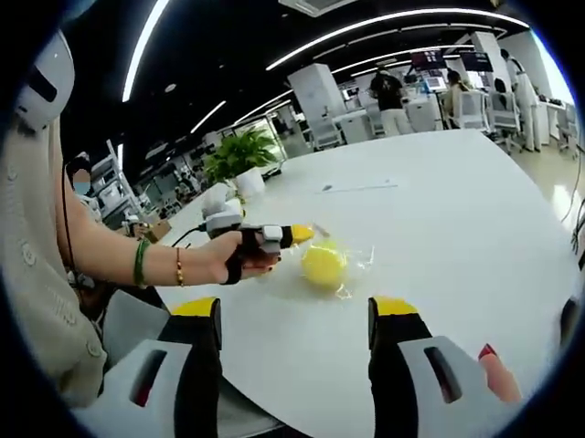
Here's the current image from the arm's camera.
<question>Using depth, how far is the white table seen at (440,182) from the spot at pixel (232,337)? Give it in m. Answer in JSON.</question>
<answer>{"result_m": 0.593}</answer>
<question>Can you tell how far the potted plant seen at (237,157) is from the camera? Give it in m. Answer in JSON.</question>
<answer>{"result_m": 0.826}</answer>
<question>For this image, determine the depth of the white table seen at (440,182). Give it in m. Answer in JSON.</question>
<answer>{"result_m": 0.399}</answer>
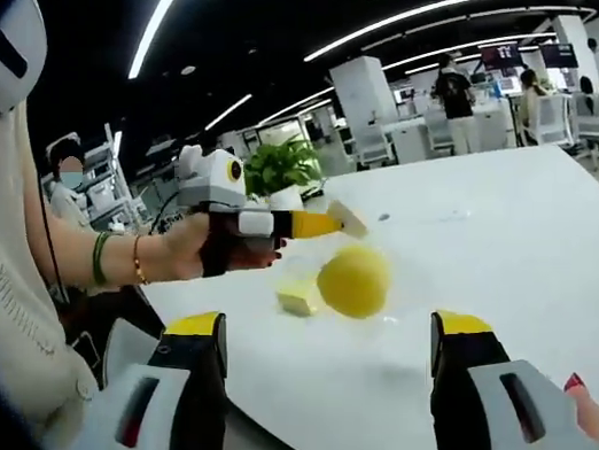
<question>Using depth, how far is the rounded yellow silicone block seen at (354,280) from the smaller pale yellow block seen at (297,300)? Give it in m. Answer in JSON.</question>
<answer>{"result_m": 0.241}</answer>
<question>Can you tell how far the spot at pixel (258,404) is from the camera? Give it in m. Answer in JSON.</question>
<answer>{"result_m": 0.279}</answer>
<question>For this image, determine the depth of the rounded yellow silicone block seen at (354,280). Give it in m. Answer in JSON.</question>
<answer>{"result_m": 0.215}</answer>
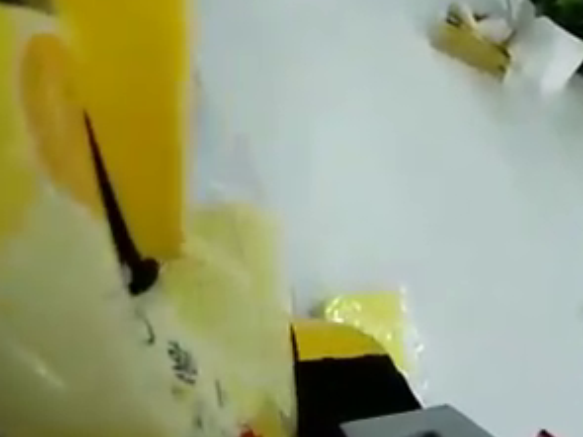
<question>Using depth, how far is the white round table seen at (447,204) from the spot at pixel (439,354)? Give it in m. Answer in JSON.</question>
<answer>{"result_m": 0.176}</answer>
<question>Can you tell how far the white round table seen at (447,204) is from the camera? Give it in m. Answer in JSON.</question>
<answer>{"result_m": 0.474}</answer>
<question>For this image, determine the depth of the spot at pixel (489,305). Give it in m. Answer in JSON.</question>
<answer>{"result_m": 0.416}</answer>
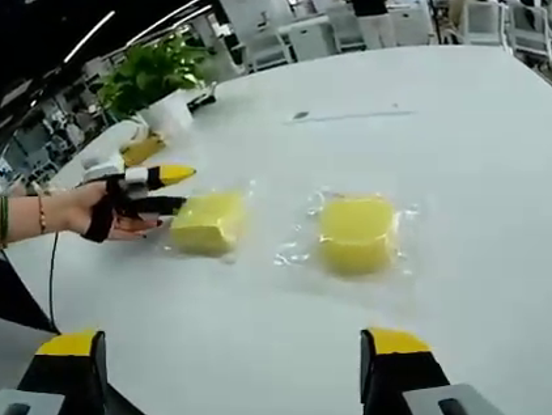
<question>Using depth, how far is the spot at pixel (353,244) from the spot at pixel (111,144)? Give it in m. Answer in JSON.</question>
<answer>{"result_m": 1.302}</answer>
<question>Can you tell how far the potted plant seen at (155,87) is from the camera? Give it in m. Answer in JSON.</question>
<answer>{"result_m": 0.694}</answer>
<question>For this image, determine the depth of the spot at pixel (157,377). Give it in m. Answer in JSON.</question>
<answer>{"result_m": 0.225}</answer>
